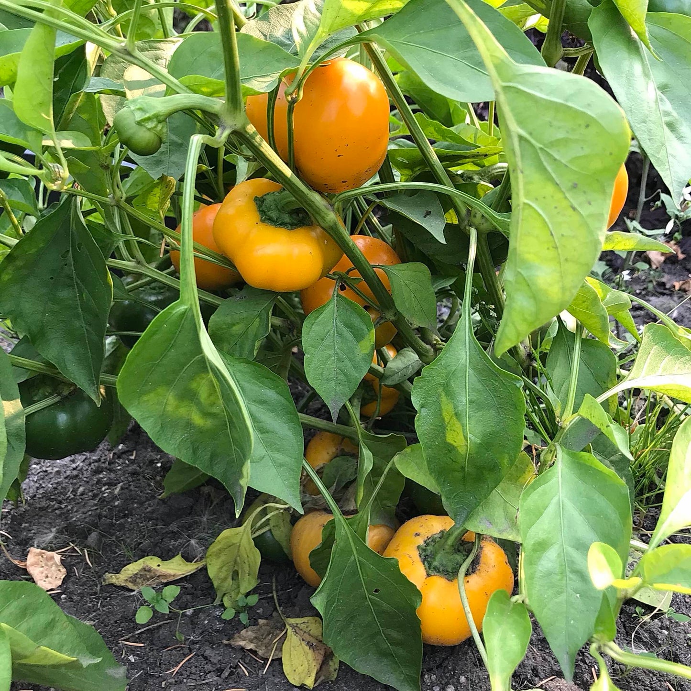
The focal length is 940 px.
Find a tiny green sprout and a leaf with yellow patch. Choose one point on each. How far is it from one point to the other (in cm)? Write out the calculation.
Tiny green sprout: pixel (156, 602), depth ≈ 58.6 cm
Leaf with yellow patch: pixel (152, 572), depth ≈ 59.9 cm
Difference across the image ≈ 1.6 cm
Depth difference = 59.9 - 58.6 = 1.3 cm
Distance = √(difference across the image² + depth difference²) = √(1.6² + 1.3²) = 2.1 cm
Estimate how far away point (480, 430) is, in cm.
43.9
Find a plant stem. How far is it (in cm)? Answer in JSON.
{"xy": [335, 233], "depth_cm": 46.9}
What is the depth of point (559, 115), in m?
0.331
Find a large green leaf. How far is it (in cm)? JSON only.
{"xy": [467, 417], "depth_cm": 44.1}
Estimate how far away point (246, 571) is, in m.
0.579
